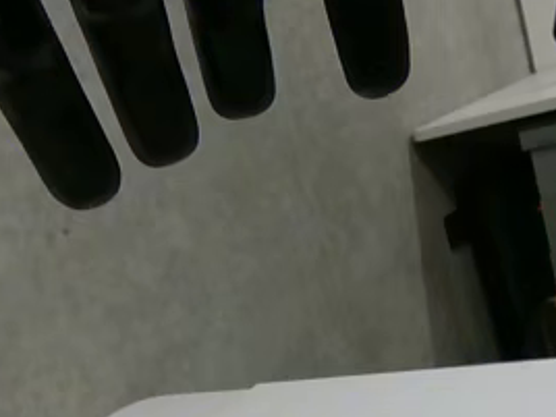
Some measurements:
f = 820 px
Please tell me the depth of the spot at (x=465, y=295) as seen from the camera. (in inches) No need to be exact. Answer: 71 inches
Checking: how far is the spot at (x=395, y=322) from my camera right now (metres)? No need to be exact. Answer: 1.50 metres
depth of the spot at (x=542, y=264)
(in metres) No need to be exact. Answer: 1.82 metres
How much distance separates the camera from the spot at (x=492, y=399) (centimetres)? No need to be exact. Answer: 65 centimetres
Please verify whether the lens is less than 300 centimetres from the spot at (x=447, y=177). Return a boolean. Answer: true
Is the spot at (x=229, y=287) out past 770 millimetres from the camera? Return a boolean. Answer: true
